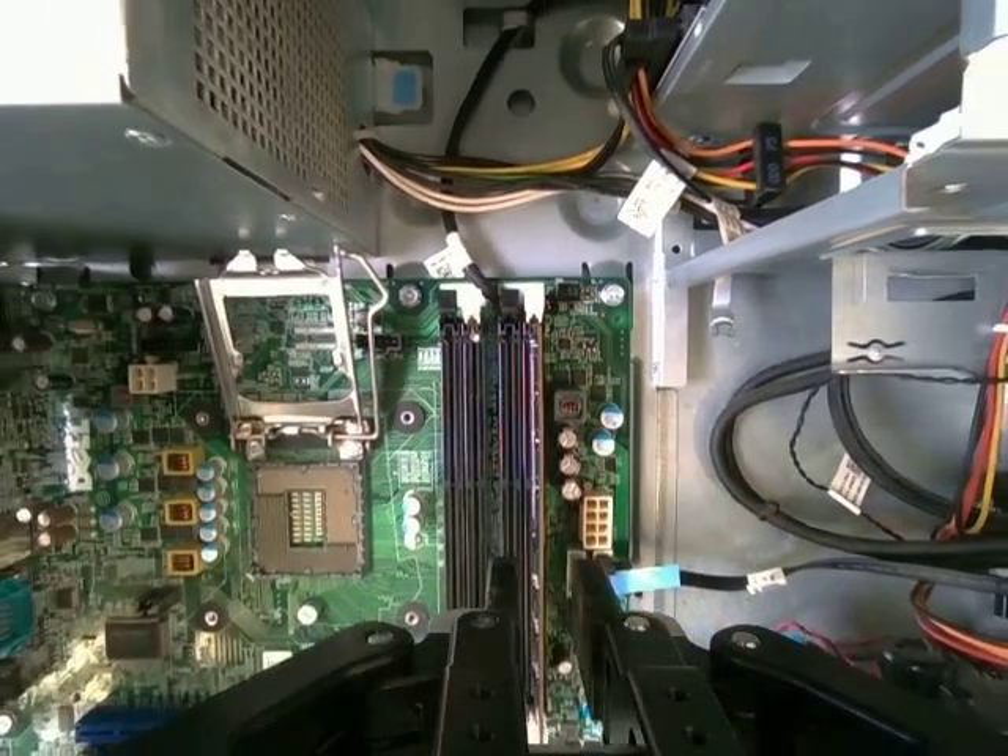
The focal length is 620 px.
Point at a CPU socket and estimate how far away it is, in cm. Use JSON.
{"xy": [306, 512], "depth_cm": 22.8}
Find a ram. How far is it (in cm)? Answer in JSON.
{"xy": [536, 459], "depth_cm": 21.4}
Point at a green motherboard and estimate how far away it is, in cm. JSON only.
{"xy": [93, 471], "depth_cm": 22.7}
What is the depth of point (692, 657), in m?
0.101
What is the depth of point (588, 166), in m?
0.217
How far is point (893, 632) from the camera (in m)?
0.244
